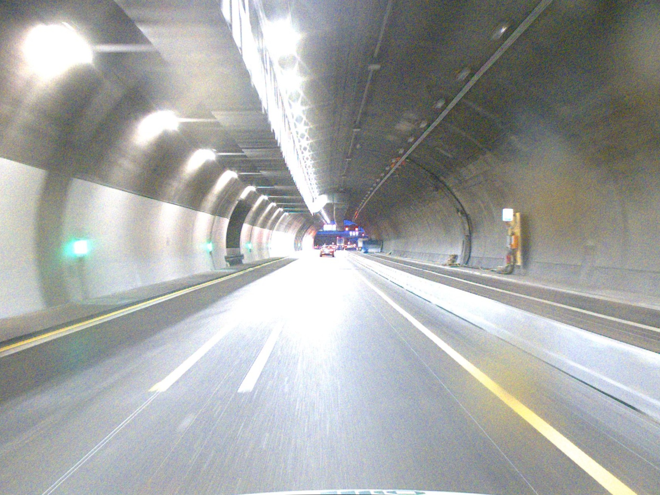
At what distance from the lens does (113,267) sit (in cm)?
2018

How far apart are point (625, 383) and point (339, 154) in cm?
4548

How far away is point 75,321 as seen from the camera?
12854 mm

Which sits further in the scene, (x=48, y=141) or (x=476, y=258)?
(x=476, y=258)

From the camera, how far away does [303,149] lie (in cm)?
4377

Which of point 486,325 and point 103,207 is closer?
point 486,325

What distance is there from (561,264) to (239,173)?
16789 mm

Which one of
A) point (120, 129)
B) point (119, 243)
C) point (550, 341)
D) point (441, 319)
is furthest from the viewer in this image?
point (119, 243)

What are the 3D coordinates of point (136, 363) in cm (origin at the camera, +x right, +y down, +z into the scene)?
(-250, 142, 863)

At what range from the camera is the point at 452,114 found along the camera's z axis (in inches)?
1193

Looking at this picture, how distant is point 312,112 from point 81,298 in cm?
1830

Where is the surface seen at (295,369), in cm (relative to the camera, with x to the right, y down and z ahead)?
(-43, 143, 820)

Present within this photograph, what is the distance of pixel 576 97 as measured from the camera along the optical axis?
2109 cm

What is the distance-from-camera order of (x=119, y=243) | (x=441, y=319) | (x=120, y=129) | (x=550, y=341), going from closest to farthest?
(x=550, y=341) < (x=441, y=319) < (x=120, y=129) < (x=119, y=243)

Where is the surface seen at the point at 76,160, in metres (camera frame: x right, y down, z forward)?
(-6.09, -1.99, 16.09)

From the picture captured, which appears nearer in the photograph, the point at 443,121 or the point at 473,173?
the point at 443,121

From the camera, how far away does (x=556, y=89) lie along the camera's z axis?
21582 millimetres

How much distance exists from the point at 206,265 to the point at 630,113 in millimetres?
22863

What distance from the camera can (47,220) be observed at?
15.3 meters

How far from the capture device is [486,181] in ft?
122

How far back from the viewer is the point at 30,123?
13202mm

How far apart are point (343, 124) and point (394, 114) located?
432cm

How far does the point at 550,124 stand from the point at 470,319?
13340mm
